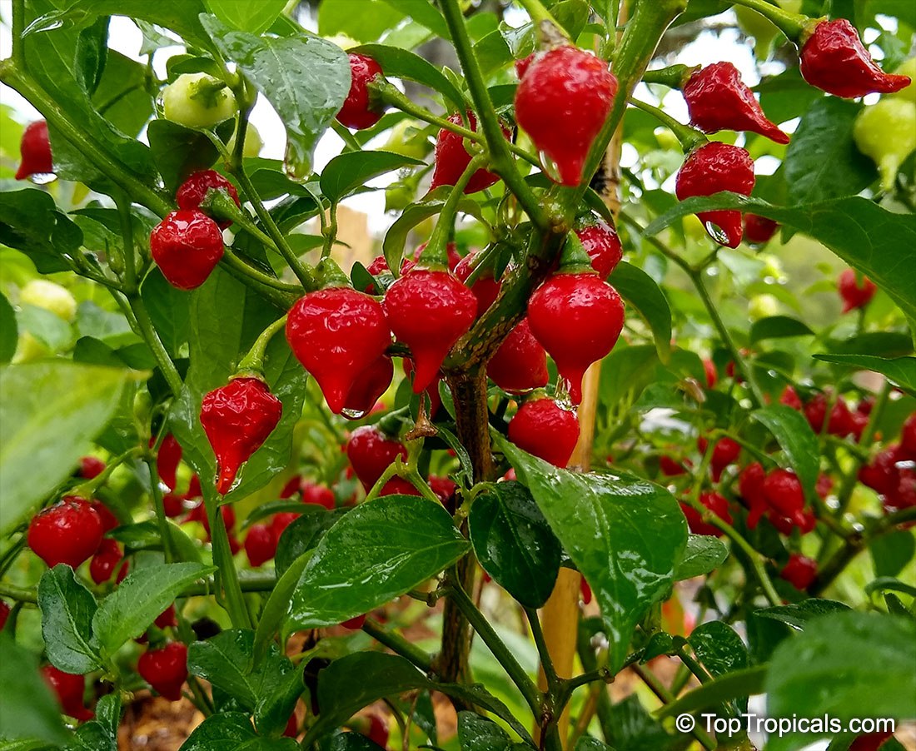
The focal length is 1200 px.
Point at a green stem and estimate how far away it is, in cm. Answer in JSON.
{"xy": [496, 647], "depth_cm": 26.2}
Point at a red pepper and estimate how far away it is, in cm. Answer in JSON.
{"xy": [238, 424], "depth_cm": 23.6}
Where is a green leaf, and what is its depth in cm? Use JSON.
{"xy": [610, 537], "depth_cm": 20.0}
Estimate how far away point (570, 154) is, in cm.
19.4
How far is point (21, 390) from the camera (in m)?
0.160
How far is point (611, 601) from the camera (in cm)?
19.1
